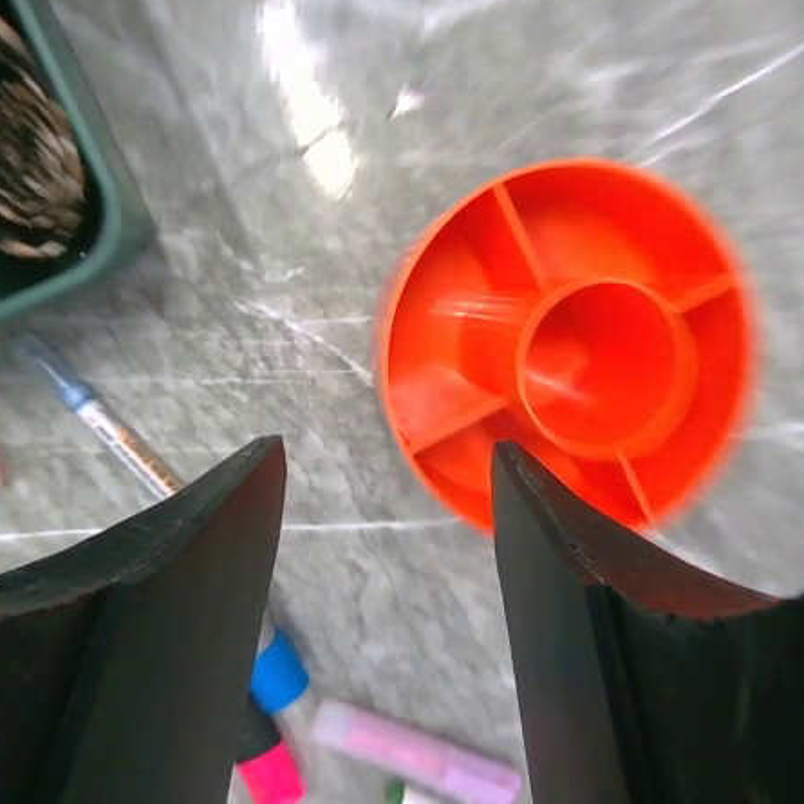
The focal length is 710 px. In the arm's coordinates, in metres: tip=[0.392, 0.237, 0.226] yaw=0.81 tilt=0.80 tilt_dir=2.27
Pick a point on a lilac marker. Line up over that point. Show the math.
Lilac marker: at (461, 775)
Where the gripper would land: (354, 368)
Offset right in the image ≈ 0.055 m
Offset up in the image ≈ -0.217 m
Image right, in the arm's axes = (cos(yaw), sin(yaw)) = (cos(0.81), sin(0.81)) = (0.689, 0.724)
Image up, in the arm's axes = (-sin(yaw), cos(yaw)) = (-0.724, 0.689)
Move = offset right × image right + offset up × image up = 0.055 × (0.689, 0.724) + (-0.217) × (-0.724, 0.689) = (0.195, -0.110) m
New position = tip + move = (0.392, 0.237) + (0.195, -0.110) = (0.587, 0.127) m
Length of the move = √(0.195² + (-0.110)²) = 0.224 m
Lined up before moving (within 0.02 m)? 0.224 ≥ 0.02, so no
